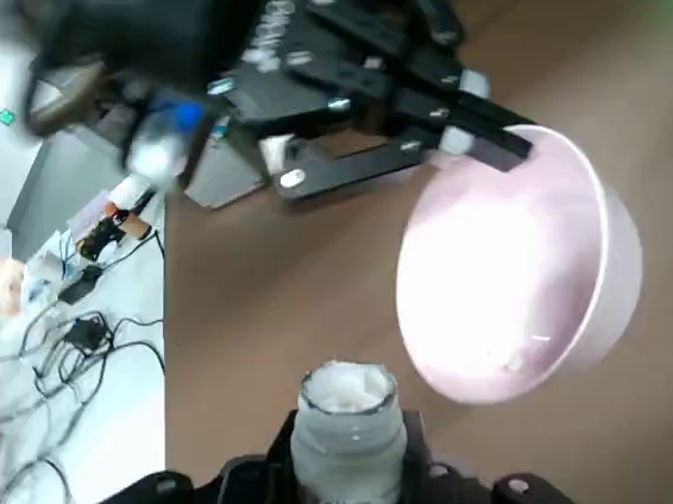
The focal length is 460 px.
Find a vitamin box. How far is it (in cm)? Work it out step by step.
Position in the image: (345, 433)
Opposite edges: (293, 461), (402, 461)
Apparent size = 402 - 293 = 109 px
Physical size ≈ 2.9 cm
Distance = focal length × physical size / apparent size = 460 × 2.9 / 109 = 12.2 cm
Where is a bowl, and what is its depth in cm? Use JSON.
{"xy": [511, 291], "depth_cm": 27.1}
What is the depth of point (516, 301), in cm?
26.8
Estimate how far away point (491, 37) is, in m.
0.710
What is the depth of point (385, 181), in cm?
21.1
